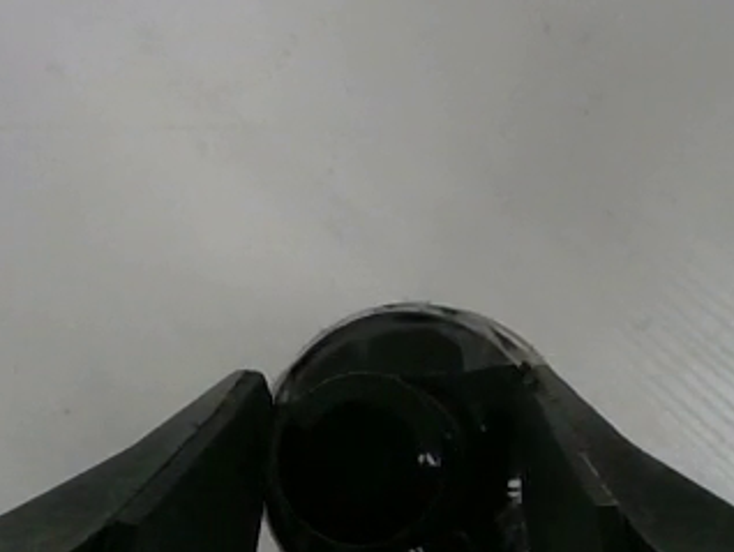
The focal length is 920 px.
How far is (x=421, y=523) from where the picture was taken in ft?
0.434

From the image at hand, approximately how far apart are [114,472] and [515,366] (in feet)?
0.237

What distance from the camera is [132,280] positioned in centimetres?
29.8

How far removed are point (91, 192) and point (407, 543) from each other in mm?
208

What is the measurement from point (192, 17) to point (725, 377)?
0.685ft

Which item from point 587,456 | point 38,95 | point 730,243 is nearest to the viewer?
point 587,456

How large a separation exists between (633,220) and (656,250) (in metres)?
0.011

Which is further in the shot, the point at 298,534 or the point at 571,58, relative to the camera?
the point at 571,58

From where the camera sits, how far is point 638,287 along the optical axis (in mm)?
269

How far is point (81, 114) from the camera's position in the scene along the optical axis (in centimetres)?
31.4

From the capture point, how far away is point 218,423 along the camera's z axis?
11.9 cm

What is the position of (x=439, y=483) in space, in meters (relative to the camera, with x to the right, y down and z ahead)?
(0.011, 0.030, 0.130)

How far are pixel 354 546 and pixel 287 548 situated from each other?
1.5 cm

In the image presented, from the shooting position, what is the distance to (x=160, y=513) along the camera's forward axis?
0.093 meters

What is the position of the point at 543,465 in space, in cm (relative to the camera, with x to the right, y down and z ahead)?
(2.3, 2.4, 11.7)

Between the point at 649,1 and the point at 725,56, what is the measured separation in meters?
0.030

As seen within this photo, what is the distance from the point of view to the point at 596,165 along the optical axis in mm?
278

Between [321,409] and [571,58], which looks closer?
[321,409]

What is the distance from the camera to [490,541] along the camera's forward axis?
14.7 centimetres

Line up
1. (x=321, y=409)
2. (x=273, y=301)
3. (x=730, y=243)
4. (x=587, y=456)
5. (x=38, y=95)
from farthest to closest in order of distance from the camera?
1. (x=38, y=95)
2. (x=273, y=301)
3. (x=730, y=243)
4. (x=321, y=409)
5. (x=587, y=456)

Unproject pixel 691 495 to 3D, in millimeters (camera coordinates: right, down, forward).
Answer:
(33, 22, 90)

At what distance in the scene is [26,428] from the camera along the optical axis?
295mm

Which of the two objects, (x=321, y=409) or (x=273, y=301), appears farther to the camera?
(x=273, y=301)
